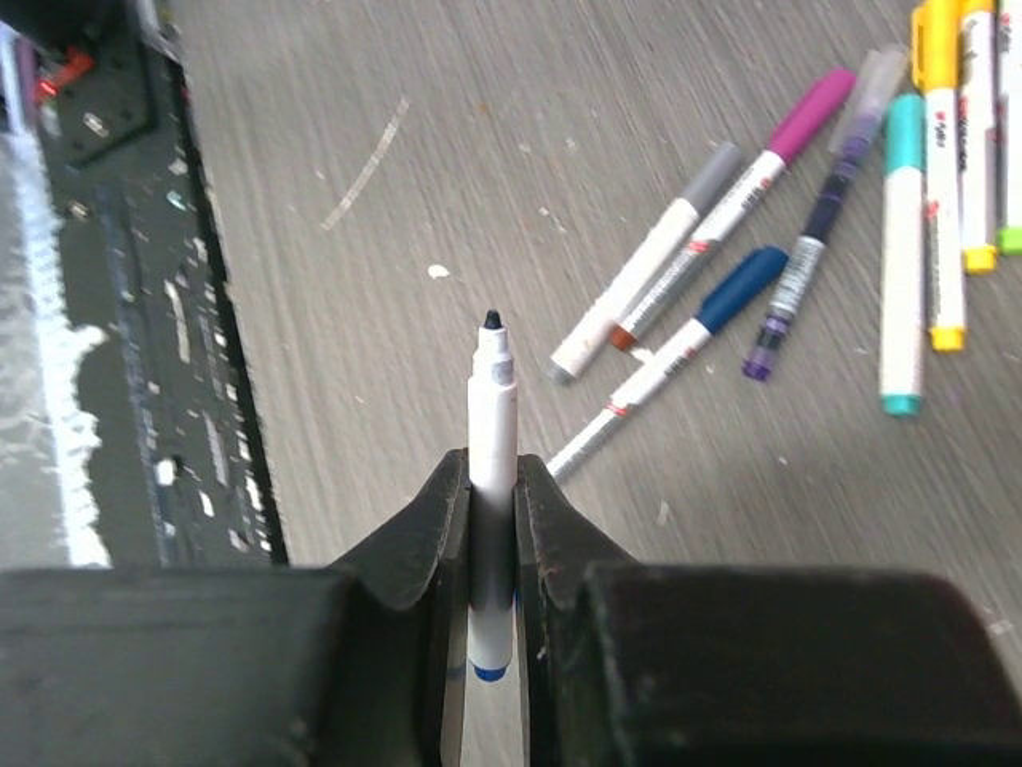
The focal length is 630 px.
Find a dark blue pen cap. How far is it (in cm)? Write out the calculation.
Pixel: (760, 267)
Endpoints: (703, 325), (779, 249)
Apparent span = √((779 - 703)² + (325 - 249)²) = 107 px
Real span ≈ 4.1 cm
Depth = focal length · real span / apparent span = 630 · 4.1 / 107 = 24.1 cm
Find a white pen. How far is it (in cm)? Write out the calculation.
Pixel: (668, 232)
Endpoints: (554, 380), (737, 147)
Apparent span = √((737 - 554)² + (380 - 147)²) = 296 px
Real span ≈ 12.2 cm
Depth = focal length · real span / apparent span = 630 · 12.2 / 296 = 26.0 cm
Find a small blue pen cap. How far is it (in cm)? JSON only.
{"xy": [906, 115], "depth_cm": 23.7}
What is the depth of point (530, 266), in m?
0.287
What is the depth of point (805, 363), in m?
0.245
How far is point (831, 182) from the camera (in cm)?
24.5
